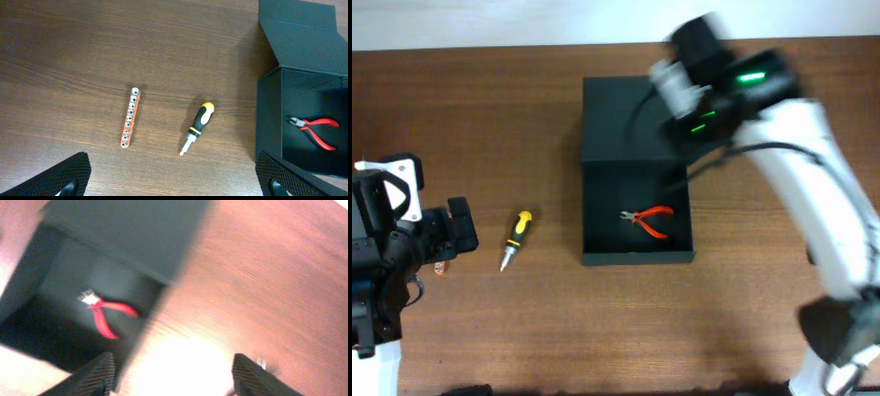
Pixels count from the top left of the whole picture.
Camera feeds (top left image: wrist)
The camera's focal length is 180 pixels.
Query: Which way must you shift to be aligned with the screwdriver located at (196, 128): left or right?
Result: right
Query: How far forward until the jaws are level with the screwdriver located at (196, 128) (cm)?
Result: 21.4
